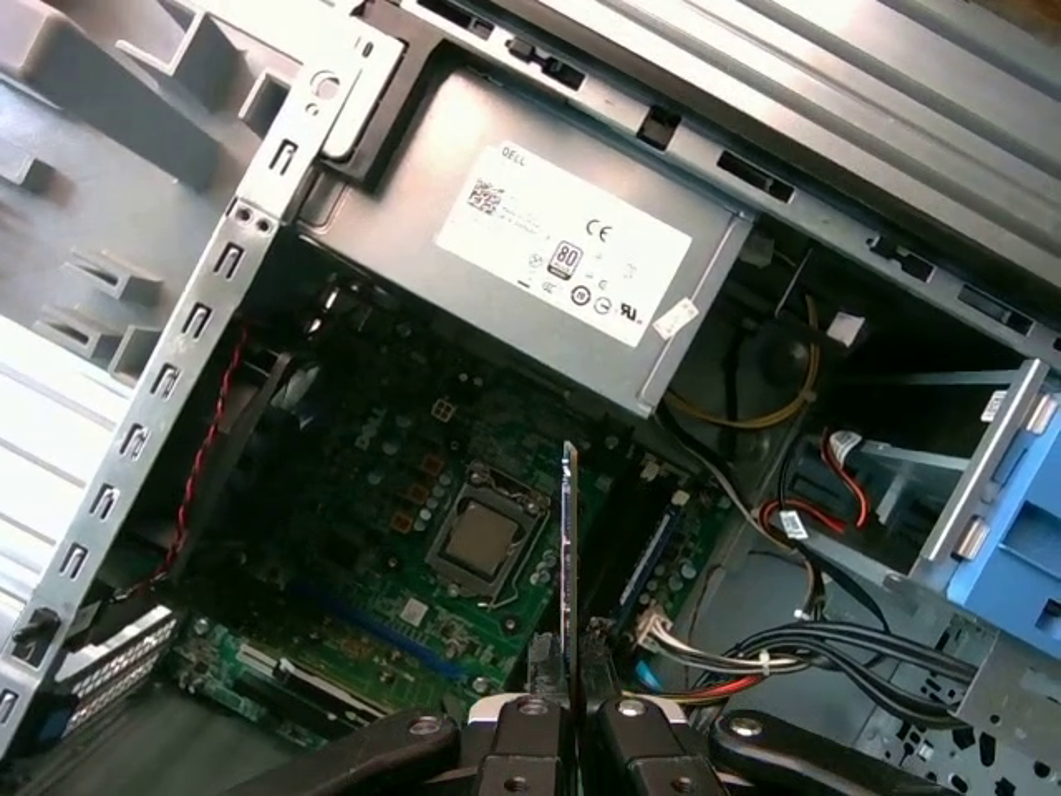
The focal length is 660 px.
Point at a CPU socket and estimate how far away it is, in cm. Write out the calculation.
Position in the image: (494, 518)
Opposite edges: (458, 586), (515, 481)
Span in pixels = √((515 − 458)² + (586 − 481)²) = 119 px
Physical span ≈ 6.6 cm
Distance = focal length × physical span ÷ span in pixels = 660 × 6.6 ÷ 119 = 36.6 cm
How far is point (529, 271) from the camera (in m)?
0.224
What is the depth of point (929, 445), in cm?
26.1
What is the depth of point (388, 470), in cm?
36.9
